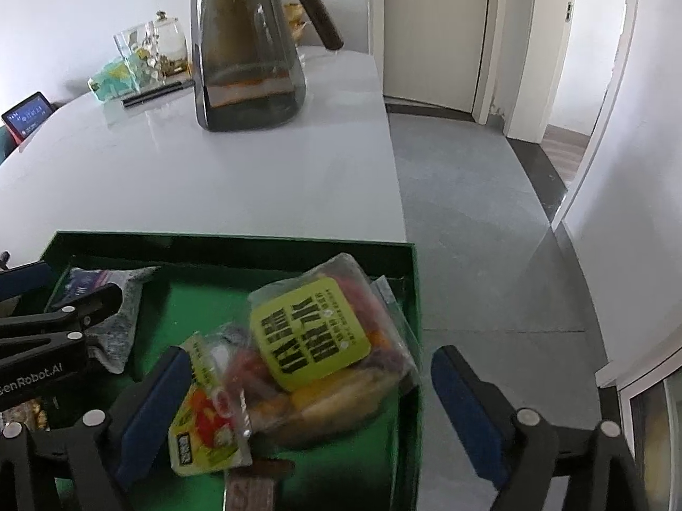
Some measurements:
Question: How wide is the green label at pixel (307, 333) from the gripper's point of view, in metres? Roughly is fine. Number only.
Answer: 0.04

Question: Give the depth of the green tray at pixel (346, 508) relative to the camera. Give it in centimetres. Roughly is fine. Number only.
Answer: 13

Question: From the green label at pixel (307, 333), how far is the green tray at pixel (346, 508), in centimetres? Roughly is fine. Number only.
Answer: 10

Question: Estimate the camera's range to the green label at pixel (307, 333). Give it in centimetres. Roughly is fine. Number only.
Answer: 13

